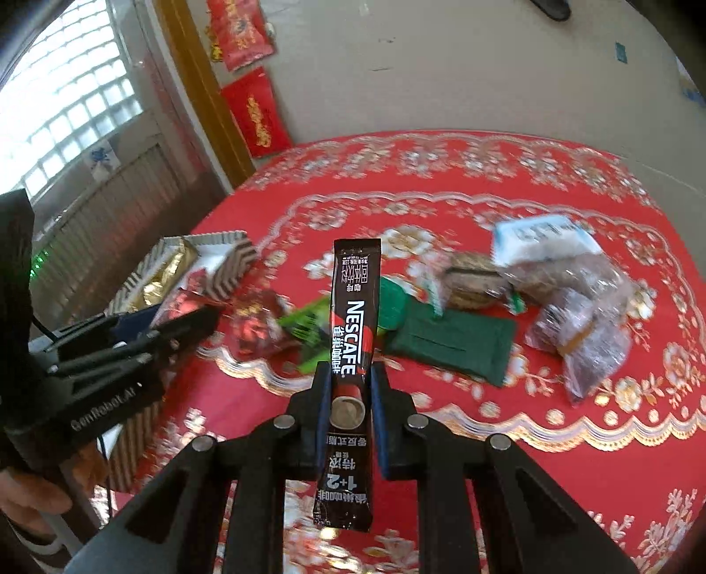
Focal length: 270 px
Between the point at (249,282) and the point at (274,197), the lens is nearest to the point at (249,282).
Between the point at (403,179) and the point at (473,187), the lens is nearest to the point at (473,187).
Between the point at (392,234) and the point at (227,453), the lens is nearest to the point at (227,453).
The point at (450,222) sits 271 mm from the camera.
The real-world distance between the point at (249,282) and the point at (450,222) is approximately 229 mm.
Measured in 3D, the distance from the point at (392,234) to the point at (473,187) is 142 mm.
